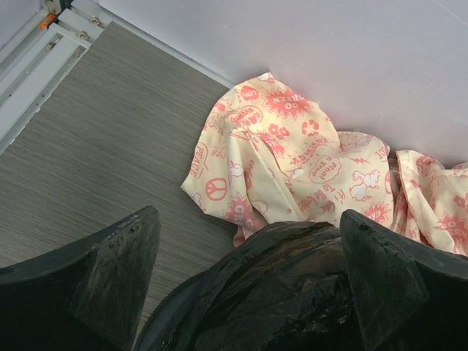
Report the distance the cream-and-pink cloth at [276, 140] lies ahead of the fingertips along the gripper's heading. Tell me briefly.

Around 23 centimeters to go.

how much left or right till im lined up with the cream-and-pink cloth
Tell me briefly.

From here, 3 centimeters right.

